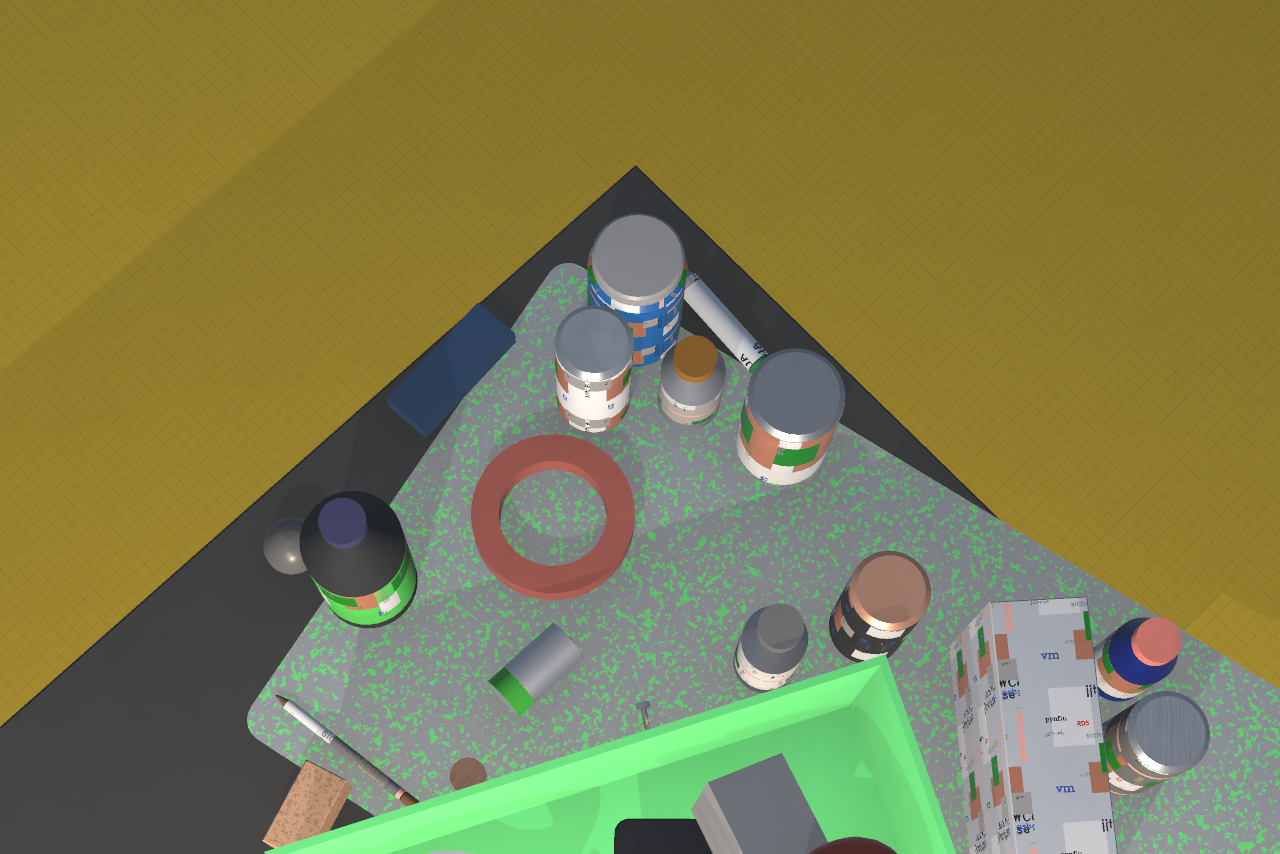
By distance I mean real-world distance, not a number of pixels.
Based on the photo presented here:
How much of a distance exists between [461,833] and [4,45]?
1.38m

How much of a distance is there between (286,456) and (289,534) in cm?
87.7

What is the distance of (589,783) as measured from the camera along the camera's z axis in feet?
4.80

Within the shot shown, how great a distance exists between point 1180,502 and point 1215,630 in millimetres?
145

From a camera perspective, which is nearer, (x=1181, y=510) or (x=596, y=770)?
(x=596, y=770)

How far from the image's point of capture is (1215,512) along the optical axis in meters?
2.37

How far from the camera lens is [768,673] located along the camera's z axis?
1440 millimetres

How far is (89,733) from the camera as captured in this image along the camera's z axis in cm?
149.9

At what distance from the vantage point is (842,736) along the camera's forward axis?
59.34 inches

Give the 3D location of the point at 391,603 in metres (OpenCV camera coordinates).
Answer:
(-0.169, 0.120, 1.474)

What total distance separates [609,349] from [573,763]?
281 mm

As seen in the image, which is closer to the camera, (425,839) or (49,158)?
(425,839)

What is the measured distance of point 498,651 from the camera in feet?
4.99

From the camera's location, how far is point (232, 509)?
2.35 metres

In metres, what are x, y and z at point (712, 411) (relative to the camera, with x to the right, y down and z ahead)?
(0.052, -0.011, 1.544)

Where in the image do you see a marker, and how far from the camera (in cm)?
[723, 323], 157.3 cm

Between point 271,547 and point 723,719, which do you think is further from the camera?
point 271,547

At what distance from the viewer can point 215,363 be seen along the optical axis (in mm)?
2393
